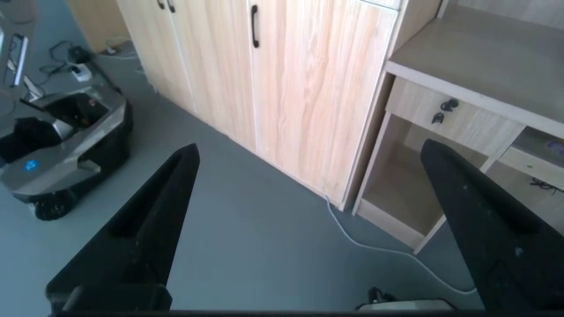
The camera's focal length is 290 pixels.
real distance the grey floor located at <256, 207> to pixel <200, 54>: 60cm.
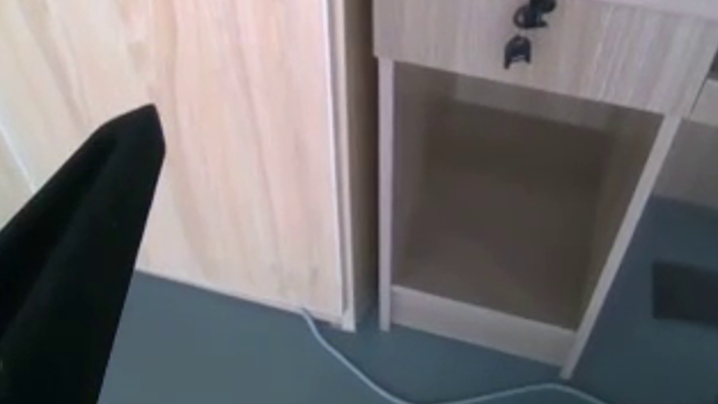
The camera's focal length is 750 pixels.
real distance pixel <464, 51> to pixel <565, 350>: 50cm.
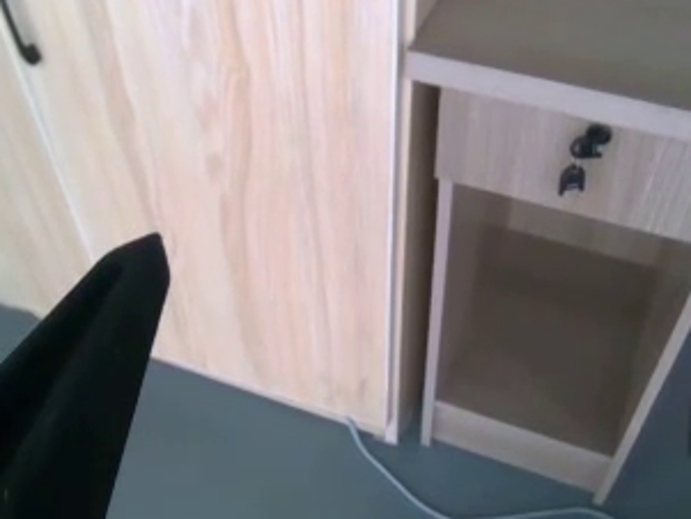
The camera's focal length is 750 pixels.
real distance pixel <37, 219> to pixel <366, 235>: 45cm.
